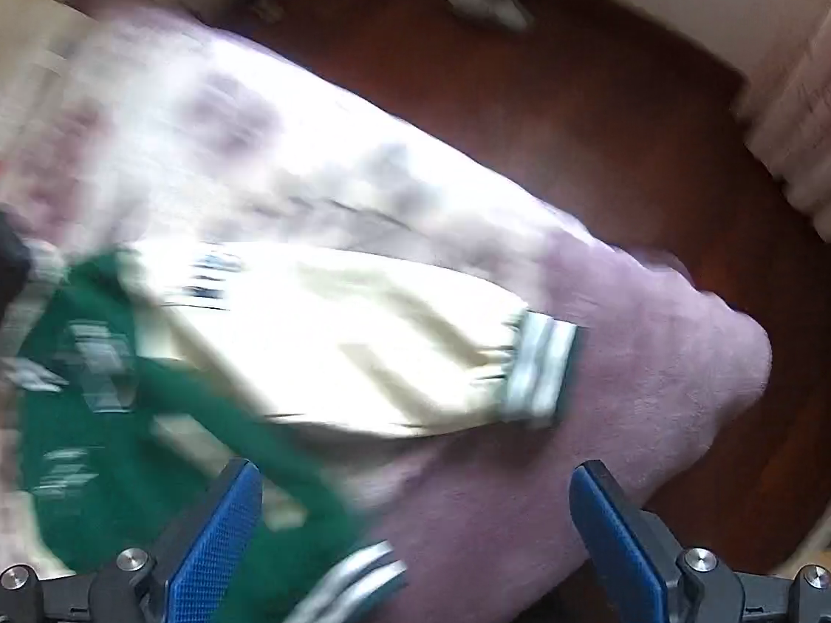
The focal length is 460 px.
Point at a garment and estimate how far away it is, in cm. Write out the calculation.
Position in the image: (321, 336)
Edges: (339, 429), (361, 253)
Span in pixels = √((361 − 339)² + (429 − 253)²) = 177 px
Actual span ≈ 17.9 cm
Depth = focal length × actual span ÷ span in pixels = 460 × 17.9 ÷ 177 = 46.5 cm
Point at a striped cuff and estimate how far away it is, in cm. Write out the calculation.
Position in the image: (547, 343)
Edges: (527, 420), (553, 319)
Span in pixels = √((553 − 527)² + (420 − 319)²) = 104 px
Actual span ≈ 9.0 cm
Depth = focal length × actual span ÷ span in pixels = 460 × 9.0 ÷ 104 = 39.8 cm
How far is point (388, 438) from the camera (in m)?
0.42
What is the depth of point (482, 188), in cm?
47.6
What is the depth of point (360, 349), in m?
0.44
